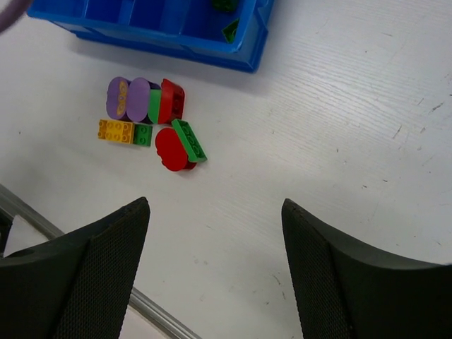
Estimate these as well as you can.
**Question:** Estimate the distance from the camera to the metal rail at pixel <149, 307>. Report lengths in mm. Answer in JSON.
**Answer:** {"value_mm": 437}

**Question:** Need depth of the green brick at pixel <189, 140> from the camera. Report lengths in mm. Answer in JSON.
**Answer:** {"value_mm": 379}

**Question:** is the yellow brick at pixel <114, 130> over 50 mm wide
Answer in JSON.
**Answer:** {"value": false}

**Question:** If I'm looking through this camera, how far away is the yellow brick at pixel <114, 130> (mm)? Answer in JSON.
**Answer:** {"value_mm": 416}

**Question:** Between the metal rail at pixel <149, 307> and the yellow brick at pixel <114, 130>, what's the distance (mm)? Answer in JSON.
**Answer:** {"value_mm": 283}

